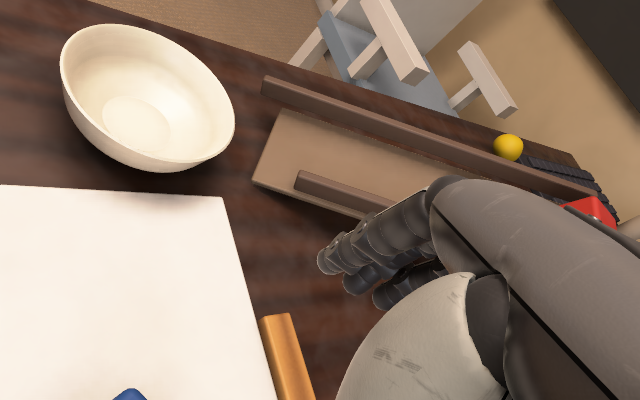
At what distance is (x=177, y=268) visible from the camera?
38.5 cm

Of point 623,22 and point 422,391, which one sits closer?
point 422,391

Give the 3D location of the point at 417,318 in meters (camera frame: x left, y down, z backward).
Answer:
(-0.016, 0.020, -0.077)

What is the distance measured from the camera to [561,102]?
1720 mm

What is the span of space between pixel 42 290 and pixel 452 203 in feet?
1.021

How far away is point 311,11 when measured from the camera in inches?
104.00

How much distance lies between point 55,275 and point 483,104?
6.262ft

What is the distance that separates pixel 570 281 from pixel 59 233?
0.359 meters

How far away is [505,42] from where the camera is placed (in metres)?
1.892

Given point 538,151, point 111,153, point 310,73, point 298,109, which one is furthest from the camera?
point 538,151

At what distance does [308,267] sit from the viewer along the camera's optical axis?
48.8 centimetres

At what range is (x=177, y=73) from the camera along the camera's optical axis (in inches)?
18.60

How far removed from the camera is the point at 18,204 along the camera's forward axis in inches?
13.11

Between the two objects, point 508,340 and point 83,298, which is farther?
point 83,298

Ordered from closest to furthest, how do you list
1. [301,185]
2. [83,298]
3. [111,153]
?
[83,298], [111,153], [301,185]

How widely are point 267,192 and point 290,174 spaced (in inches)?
1.29

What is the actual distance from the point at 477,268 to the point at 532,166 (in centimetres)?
111.7

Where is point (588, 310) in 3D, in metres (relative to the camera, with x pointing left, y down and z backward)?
(-0.035, 0.014, -0.059)

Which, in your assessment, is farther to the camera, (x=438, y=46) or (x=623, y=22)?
(x=438, y=46)

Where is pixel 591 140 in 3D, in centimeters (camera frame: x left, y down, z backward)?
(-97.3, -21.3, -164.0)

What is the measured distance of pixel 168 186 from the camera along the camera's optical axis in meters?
0.431

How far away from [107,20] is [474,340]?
1.774 ft

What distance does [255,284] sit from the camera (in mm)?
434
